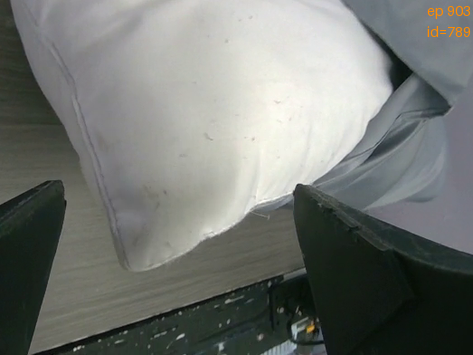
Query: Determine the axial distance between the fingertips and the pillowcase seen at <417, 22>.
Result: 7 inches
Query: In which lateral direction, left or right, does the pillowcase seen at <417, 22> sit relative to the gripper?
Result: Right
